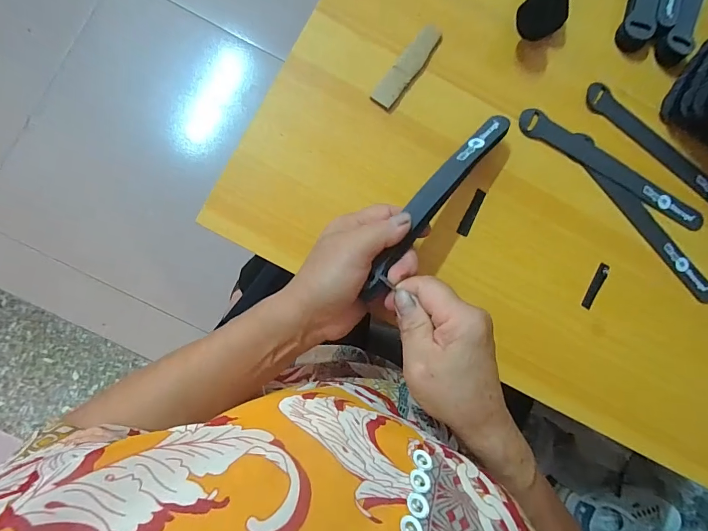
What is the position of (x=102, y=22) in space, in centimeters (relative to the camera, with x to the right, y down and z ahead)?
(-56.3, -54.5, 85.5)

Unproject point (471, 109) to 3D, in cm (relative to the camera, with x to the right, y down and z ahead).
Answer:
(10.7, -14.2, 34.9)

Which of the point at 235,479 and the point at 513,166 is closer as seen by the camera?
the point at 235,479

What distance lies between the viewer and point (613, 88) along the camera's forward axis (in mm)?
357

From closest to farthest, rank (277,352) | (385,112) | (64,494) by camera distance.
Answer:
(64,494) < (277,352) < (385,112)

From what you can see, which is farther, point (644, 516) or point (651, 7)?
point (644, 516)

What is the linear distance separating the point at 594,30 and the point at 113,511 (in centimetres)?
49.5

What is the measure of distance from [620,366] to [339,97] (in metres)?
0.354

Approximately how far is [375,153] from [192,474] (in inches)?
10.68

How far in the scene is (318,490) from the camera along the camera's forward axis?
180 millimetres

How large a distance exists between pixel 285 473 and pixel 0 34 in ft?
4.414

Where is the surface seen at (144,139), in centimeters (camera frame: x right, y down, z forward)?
(-53.6, -32.2, 97.5)

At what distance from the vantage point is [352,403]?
0.773 feet

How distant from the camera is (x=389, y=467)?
203mm

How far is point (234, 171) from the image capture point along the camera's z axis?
0.325 meters

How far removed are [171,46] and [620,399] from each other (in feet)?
3.543

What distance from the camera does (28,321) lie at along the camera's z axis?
0.806 meters

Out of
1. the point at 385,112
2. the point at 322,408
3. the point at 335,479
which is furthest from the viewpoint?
the point at 385,112

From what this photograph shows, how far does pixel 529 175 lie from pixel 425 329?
19.3cm

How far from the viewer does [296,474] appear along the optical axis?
181 millimetres

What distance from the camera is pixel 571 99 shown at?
352 mm

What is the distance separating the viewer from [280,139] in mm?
327

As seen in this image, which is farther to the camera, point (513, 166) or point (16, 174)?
point (16, 174)
